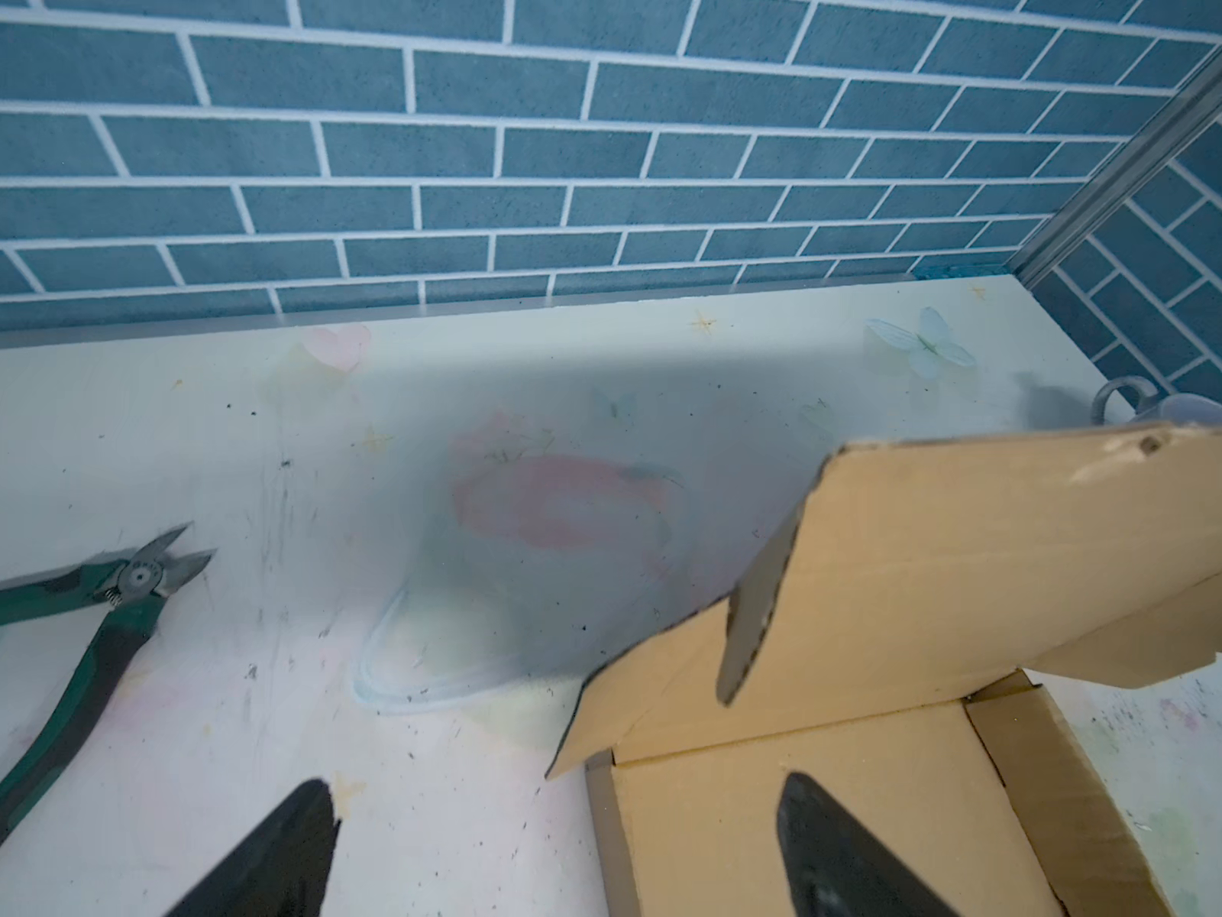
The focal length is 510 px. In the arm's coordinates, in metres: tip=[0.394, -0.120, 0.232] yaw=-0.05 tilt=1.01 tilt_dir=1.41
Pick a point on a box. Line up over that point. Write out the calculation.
Box: at (1101, 555)
Where the gripper would land: (472, 821)
Offset right in the picture ~ 0.187 m
Offset up in the picture ~ 0.065 m
Picture right, in the arm's axes = (cos(yaw), sin(yaw)) = (cos(-0.05), sin(-0.05)) = (0.999, -0.050)
Picture up, in the arm's axes = (-sin(yaw), cos(yaw)) = (0.050, 0.999)
Move = offset right * picture right + offset up * picture up = 0.187 * (0.999, -0.050) + 0.065 * (0.050, 0.999) = (0.190, 0.056) m
New position = tip + move = (0.394, -0.120) + (0.190, 0.056) = (0.584, -0.064) m
Distance to move = sqrt(0.190**2 + 0.056**2) = 0.198 m
Lined up before moving (within 0.02 m)? 0.198 >= 0.02, so no
